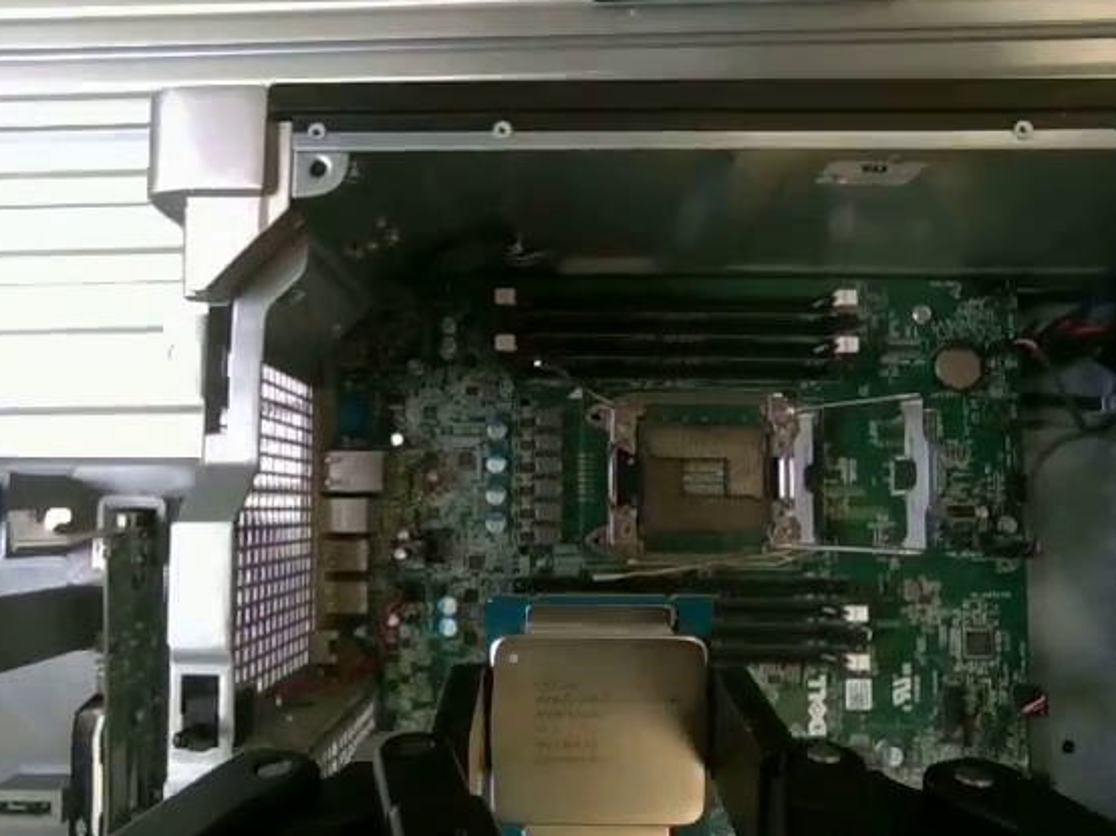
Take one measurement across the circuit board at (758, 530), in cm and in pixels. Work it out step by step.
Physical size ≈ 28.8 cm
Edges: (371, 530), (1024, 530)
Apparent size = 1024 - 371 = 653 px
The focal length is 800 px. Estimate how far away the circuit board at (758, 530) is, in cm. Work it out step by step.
Depth = focal length × physical size / apparent size = 800 × 28.8 / 653 = 35.3 cm
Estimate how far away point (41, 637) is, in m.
0.338
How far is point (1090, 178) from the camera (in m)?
0.232
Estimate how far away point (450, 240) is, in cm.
32.0
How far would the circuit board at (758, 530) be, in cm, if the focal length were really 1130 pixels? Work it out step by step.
Depth = focal length × physical size / apparent size = 1130 × 28.8 / 653 = 49.8 cm
